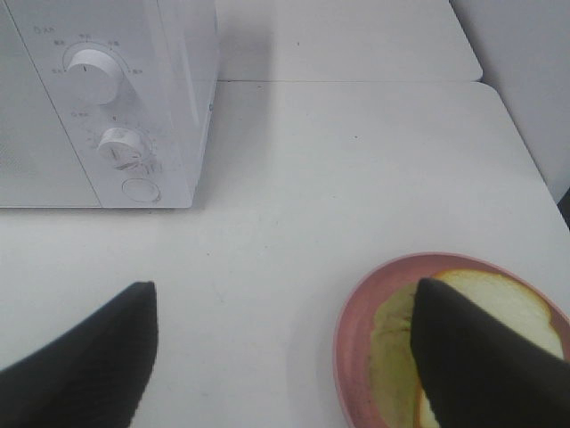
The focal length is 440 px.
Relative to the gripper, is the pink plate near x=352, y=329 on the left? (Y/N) N
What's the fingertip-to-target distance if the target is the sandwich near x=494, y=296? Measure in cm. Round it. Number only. 30
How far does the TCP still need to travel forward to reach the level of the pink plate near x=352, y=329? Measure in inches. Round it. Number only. 8
